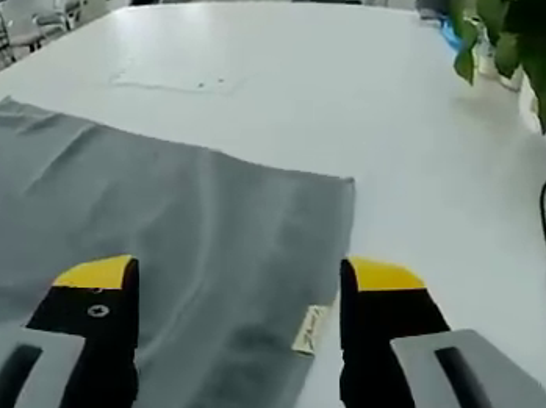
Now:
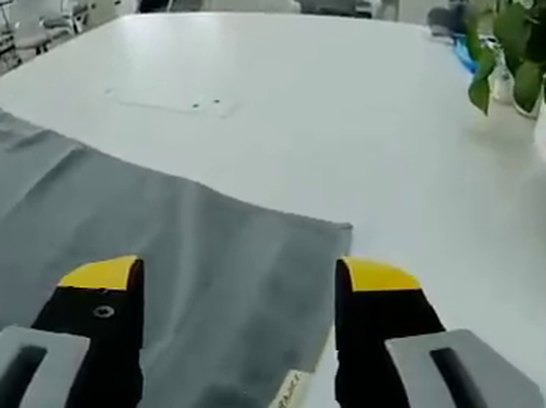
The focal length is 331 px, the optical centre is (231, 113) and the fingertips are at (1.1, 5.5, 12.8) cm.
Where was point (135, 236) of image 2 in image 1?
[155, 200]
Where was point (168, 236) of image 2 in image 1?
[187, 198]
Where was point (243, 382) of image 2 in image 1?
[268, 320]
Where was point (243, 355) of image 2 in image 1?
[266, 295]
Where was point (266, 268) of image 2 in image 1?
[281, 219]
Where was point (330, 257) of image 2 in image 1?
[337, 210]
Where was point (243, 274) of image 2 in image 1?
[260, 226]
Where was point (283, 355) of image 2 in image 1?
[303, 293]
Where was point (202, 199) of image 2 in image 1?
[217, 163]
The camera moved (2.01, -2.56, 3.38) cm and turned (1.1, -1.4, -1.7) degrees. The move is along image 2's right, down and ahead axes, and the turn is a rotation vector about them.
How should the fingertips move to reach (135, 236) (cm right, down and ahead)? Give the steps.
Match in image 1: (155, 200)
Lens distortion: too large to triangulate
Depth ≈ 29.3 cm
Right of the camera ≈ -9.3 cm
Down from the camera ≈ 11.9 cm
From the fingertips = (right, down, depth) − fingertips = (-9.3, 11.9, 29.3) − (1.1, 5.5, 12.8) = (-10.4, 6.4, 16.5) cm
Between the fingers? no
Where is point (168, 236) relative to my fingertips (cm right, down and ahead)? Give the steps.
Match in image 1: (187, 198)
Lens distortion: too large to triangulate
Depth ≈ 29.2 cm
Right of the camera ≈ -6.0 cm
Down from the camera ≈ 11.6 cm
From the fingertips = (right, down, depth) − fingertips = (-6.0, 11.6, 29.2) − (1.1, 5.5, 12.8) = (-7.1, 6.1, 16.4) cm
Between the fingers? no
